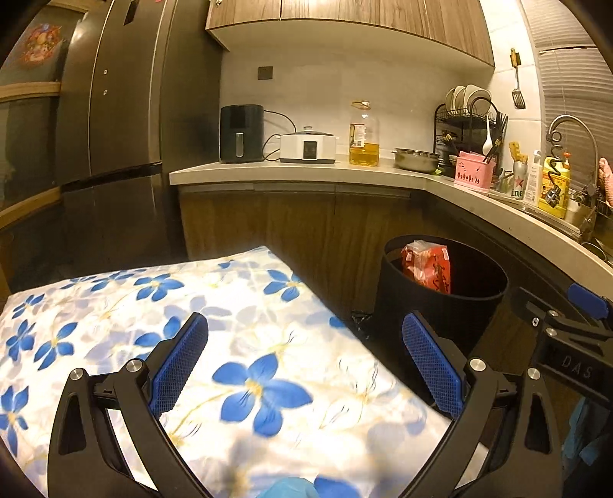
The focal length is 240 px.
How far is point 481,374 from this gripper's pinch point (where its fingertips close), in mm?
97

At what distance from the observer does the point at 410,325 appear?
0.330 ft

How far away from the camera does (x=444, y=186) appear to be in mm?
636

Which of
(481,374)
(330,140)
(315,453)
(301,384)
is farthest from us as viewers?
(330,140)

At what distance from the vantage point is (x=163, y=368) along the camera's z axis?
6.5 centimetres

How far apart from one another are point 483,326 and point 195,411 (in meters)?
0.379

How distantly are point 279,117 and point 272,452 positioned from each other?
54.87 inches

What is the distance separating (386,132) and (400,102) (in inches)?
9.07

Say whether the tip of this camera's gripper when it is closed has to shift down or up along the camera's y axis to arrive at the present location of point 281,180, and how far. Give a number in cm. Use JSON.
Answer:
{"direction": "up", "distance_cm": 28.0}

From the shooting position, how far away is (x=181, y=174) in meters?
0.778

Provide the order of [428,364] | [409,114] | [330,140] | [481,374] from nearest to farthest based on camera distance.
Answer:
[481,374]
[428,364]
[330,140]
[409,114]

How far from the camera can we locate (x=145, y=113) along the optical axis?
57.1 centimetres

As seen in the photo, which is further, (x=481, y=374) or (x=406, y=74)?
(x=406, y=74)

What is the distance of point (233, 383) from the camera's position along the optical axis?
0.685 feet

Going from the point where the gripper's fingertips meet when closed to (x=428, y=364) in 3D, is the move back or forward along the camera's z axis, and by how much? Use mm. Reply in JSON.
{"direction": "back", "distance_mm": 51}

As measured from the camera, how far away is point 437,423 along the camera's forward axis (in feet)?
0.538

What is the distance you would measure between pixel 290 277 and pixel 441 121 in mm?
1399

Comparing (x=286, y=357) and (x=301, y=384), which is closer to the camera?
(x=301, y=384)

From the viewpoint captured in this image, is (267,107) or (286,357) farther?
(267,107)

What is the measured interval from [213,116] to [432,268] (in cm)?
129.3

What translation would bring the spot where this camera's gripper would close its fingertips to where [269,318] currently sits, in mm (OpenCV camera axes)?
(-50, 61, 192)

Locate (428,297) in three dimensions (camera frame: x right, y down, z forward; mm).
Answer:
(152, 58, 260)

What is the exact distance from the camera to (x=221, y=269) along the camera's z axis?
1.494 feet

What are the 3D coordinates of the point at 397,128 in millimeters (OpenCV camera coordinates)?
(547, -727, 1199)

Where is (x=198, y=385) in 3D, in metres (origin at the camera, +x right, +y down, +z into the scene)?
(-0.109, 0.138, 0.196)

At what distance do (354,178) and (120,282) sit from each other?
2.481 ft

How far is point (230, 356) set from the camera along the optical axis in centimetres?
24.2
